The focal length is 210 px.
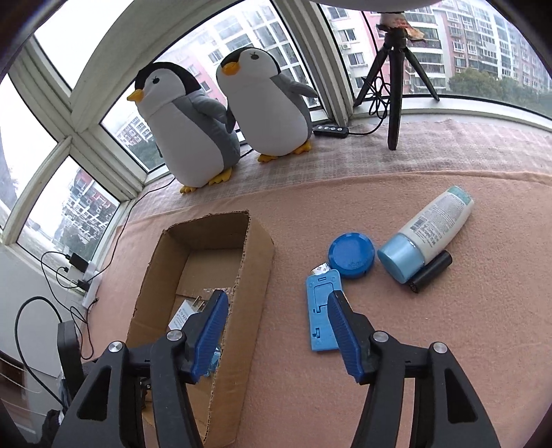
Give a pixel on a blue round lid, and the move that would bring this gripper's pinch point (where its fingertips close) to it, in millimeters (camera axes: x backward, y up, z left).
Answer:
(351,255), offset (-78, 21, -74)

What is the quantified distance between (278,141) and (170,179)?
1.289 feet

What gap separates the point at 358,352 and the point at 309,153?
1.114ft

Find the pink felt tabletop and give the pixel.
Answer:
[466,345]

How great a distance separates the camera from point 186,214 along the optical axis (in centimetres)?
40.5

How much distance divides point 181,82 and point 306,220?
335 mm

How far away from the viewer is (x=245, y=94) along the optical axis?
0.900 feet

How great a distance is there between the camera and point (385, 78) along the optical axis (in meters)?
0.234

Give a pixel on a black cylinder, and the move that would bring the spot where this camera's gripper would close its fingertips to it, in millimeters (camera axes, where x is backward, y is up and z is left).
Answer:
[431,271], offset (-31, 7, -144)

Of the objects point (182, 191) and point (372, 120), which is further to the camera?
point (182, 191)

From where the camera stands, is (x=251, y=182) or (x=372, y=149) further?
(x=251, y=182)

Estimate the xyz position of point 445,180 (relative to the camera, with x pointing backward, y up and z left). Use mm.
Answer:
(-208, 78, -221)

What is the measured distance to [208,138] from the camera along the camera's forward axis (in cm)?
35.3

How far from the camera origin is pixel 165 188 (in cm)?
54.6

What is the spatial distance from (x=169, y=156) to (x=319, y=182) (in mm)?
307

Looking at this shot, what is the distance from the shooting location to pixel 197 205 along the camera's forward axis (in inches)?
15.79

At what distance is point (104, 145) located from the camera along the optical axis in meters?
0.480

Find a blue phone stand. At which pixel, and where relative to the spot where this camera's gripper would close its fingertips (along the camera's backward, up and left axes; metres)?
[321, 310], offset (-0.063, -0.031, -0.041)

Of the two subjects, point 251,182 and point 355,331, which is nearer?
point 355,331

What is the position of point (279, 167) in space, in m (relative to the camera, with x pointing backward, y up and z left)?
(-0.359, 0.127, -0.005)

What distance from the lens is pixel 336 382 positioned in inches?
6.27

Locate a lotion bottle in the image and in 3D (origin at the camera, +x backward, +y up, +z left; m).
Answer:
[428,231], at (-0.167, 0.008, -0.144)
